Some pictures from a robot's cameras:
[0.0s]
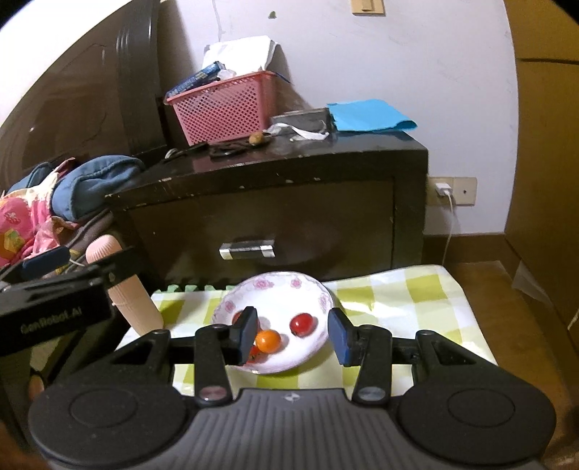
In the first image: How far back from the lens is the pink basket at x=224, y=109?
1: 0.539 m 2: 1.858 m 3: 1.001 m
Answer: 1
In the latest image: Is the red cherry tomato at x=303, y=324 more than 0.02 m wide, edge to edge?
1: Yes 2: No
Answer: 1
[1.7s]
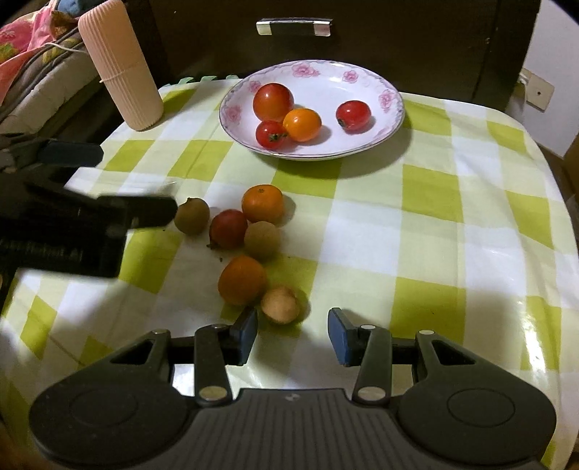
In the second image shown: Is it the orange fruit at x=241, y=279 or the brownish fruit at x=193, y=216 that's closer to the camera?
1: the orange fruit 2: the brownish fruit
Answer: 1
